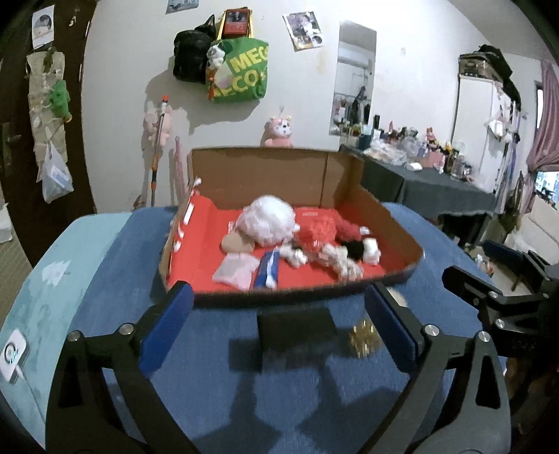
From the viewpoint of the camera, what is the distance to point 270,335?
15.9 centimetres

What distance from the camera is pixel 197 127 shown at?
1.143m

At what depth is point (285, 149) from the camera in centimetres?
41.7

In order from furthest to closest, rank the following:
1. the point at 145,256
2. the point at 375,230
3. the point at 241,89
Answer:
1. the point at 241,89
2. the point at 375,230
3. the point at 145,256

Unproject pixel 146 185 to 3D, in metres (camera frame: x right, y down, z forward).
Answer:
(-0.888, -0.251, 1.250)

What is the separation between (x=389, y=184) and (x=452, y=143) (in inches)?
54.79

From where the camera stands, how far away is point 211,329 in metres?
0.220

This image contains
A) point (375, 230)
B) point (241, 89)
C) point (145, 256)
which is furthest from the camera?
point (241, 89)

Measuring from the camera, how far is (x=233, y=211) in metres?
0.458

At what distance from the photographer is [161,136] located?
1030 millimetres

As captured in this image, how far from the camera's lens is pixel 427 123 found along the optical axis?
135.2 cm

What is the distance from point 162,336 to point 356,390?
202mm

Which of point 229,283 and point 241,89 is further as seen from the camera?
point 241,89

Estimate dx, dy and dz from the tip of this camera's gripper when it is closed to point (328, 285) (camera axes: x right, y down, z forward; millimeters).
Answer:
(60, 39, 112)

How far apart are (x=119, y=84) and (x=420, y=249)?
1.621 metres

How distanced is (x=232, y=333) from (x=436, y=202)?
1.122 m

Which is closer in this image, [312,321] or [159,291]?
[312,321]

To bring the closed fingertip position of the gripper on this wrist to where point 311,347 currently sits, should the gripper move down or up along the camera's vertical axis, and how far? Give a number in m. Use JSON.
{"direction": "down", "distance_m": 0.072}

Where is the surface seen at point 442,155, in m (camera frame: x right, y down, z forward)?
(1.214, -0.496, 1.197)

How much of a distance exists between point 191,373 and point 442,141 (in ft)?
7.368

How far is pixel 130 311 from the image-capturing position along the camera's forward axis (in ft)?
0.703

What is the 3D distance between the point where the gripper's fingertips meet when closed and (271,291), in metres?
0.111

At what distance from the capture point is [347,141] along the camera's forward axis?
1325 mm

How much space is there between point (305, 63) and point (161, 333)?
4.664 feet

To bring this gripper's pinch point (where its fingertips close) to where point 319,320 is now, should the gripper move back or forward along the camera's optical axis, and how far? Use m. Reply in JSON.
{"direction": "forward", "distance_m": 0.046}

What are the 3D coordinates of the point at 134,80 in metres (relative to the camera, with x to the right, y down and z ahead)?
(-0.876, -0.871, 0.884)
